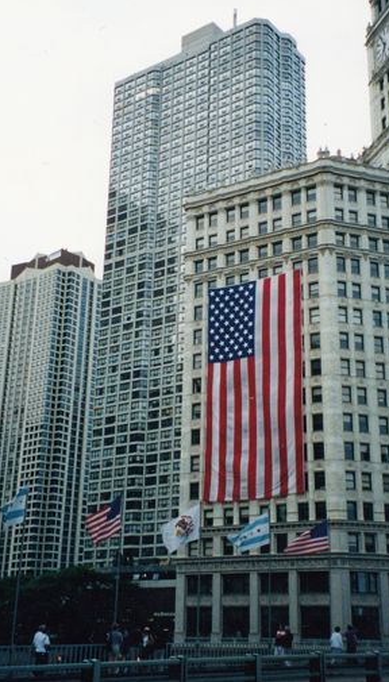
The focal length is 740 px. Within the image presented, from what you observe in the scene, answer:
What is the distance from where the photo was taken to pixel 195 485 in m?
77.2

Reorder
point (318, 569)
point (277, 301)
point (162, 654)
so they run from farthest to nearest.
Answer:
point (318, 569), point (277, 301), point (162, 654)

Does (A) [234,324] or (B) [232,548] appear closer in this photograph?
(A) [234,324]

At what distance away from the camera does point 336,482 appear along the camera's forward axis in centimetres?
7007

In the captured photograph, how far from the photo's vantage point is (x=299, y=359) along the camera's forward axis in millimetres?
40085

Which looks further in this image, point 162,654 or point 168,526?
point 168,526

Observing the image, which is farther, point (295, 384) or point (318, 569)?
point (318, 569)

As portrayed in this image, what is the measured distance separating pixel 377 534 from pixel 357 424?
10731 millimetres

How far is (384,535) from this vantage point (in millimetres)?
70003

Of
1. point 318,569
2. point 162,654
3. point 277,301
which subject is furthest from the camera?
point 318,569

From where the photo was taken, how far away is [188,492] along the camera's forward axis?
77151 mm

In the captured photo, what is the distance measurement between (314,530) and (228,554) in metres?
31.5

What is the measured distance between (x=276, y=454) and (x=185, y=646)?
12.5 meters

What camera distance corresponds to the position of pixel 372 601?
221 ft

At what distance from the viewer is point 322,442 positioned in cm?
7252

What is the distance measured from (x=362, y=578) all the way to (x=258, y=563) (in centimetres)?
1016

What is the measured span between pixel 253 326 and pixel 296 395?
14.8 feet

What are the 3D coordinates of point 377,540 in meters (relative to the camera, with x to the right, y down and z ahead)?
(17.46, 19.07, 69.57)

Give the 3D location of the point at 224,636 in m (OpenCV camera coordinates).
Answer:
(2.96, 28.85, 71.17)

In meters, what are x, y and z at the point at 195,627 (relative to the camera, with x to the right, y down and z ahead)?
(0.07, 28.46, 72.62)

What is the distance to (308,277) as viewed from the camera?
258 ft

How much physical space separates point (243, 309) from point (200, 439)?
126 feet

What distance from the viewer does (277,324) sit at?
4026 cm
